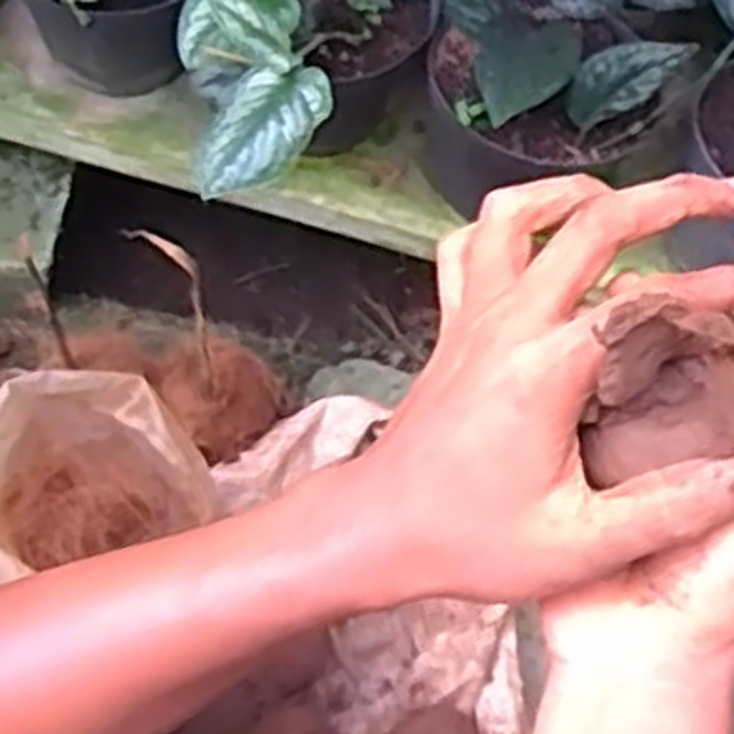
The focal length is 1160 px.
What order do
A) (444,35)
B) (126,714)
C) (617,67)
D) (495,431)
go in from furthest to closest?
1. (444,35)
2. (617,67)
3. (126,714)
4. (495,431)

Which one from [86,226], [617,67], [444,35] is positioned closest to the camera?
[617,67]

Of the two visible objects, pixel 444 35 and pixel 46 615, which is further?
pixel 444 35

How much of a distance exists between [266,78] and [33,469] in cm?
29.5

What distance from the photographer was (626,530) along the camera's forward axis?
0.352 metres

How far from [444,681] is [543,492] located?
1.867 feet

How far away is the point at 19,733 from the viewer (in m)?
0.420

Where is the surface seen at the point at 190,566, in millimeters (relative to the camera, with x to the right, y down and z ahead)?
(-63, 71, 416)

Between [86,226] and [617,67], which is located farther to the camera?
[86,226]

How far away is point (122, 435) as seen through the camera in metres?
0.797

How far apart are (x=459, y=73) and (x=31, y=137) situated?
0.352 meters

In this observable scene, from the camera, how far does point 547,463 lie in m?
0.358

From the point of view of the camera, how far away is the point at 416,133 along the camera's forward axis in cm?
91.5

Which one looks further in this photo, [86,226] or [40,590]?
[86,226]

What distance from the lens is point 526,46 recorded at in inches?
32.56

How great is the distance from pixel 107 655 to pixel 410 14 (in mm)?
589

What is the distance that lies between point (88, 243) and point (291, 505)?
62.5cm

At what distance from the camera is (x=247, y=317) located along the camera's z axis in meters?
1.017

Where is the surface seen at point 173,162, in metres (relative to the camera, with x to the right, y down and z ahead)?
(-0.158, -0.167, 0.939)

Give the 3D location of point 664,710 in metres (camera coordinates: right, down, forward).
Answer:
(0.094, 0.108, 0.370)

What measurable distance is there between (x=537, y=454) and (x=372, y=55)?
1.841 feet

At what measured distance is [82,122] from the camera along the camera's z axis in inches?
37.09

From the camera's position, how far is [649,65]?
2.577ft
